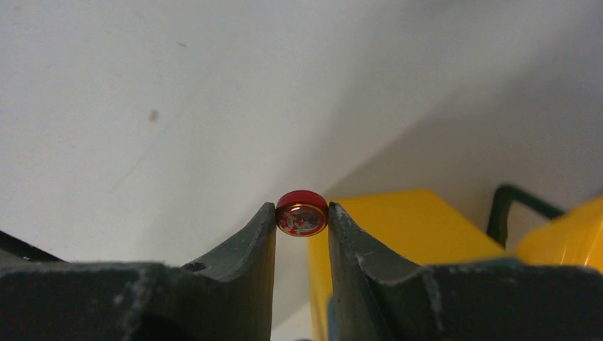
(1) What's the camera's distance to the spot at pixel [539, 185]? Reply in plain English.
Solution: It's 368 millimeters away.
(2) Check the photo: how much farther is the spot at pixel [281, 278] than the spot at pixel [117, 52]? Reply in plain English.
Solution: It's 120 millimeters farther away.
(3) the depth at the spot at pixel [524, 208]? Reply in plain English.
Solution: About 356 millimeters from the camera.
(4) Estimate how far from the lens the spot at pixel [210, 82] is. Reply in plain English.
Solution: Looks like 263 millimeters.
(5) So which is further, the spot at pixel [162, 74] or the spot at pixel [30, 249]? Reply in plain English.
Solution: The spot at pixel [30, 249] is further.
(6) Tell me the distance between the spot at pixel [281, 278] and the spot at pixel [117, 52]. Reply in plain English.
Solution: Around 281 millimeters, point to point.
